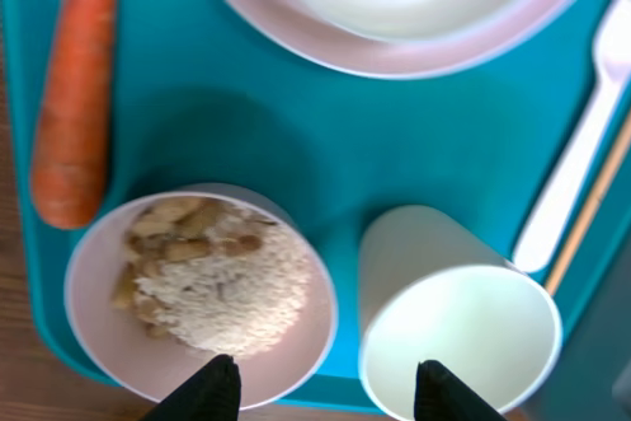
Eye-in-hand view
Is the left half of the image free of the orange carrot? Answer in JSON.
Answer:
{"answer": "no"}
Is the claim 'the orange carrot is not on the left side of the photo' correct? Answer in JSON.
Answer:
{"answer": "no"}
